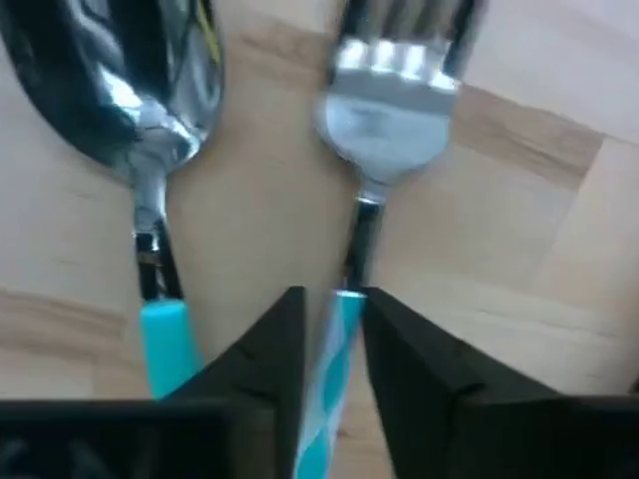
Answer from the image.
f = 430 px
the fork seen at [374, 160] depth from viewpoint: 0.090 meters.
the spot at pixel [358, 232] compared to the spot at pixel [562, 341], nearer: The spot at pixel [358, 232].
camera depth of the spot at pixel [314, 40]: 0.082 meters.
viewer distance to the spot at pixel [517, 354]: 0.118 meters.
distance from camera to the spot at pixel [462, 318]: 0.112 meters.
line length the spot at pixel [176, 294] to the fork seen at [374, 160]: 0.052 meters.
